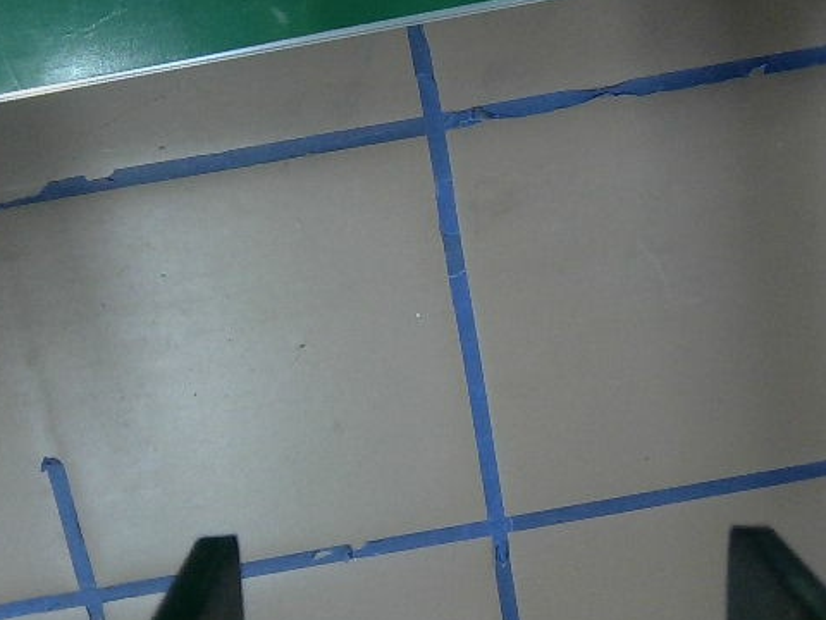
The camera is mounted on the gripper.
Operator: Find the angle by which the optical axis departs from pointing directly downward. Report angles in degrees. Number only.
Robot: 14
